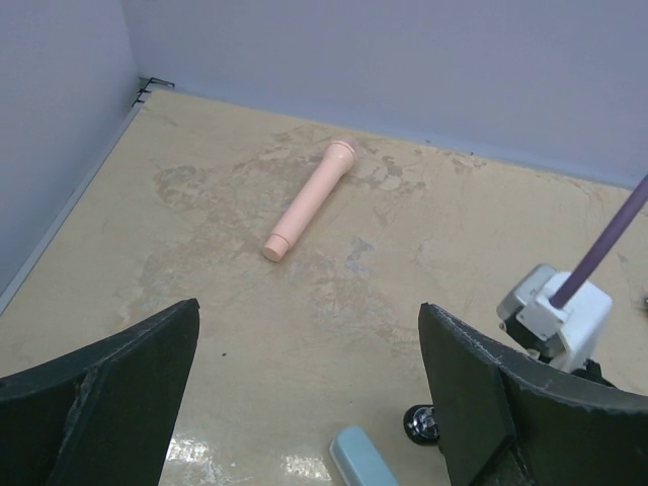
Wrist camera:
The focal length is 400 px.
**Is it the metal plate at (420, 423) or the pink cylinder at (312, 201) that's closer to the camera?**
The metal plate

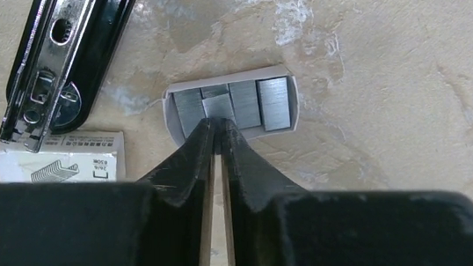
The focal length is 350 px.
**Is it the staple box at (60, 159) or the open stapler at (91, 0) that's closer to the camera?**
The open stapler

